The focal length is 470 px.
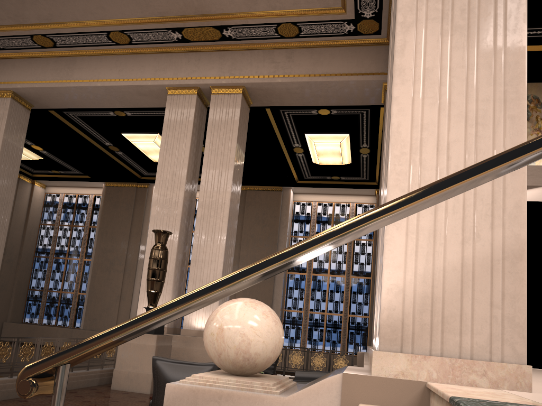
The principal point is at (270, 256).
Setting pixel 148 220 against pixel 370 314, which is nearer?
pixel 370 314

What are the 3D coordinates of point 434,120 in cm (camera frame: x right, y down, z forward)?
(89, -74, 255)

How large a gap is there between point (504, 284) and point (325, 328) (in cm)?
1395

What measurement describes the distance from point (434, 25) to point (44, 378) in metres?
2.74

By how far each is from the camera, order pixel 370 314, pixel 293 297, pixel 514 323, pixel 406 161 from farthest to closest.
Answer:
pixel 293 297 → pixel 370 314 → pixel 406 161 → pixel 514 323

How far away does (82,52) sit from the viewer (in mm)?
10841

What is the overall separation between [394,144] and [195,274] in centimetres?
736

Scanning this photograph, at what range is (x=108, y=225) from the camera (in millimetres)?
17674

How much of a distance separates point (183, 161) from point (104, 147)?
6.08 metres

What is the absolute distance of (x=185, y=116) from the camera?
10.2 m

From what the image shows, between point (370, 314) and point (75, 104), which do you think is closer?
point (75, 104)

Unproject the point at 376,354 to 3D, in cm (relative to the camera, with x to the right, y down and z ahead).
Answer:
(53, 50, 236)

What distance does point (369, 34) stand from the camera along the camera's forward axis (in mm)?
9328

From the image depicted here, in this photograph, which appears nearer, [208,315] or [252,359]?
[252,359]

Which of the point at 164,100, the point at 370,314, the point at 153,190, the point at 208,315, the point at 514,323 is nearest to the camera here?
the point at 514,323

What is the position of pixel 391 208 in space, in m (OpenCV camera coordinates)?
(0.47, -0.19, 1.84)

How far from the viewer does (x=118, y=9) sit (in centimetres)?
941

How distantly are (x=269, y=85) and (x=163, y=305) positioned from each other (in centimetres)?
886

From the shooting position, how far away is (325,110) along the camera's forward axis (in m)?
11.1

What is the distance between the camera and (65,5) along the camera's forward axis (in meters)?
9.43

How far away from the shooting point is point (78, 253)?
727 inches

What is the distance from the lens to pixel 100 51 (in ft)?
35.2

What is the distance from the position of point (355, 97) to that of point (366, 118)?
1325 mm
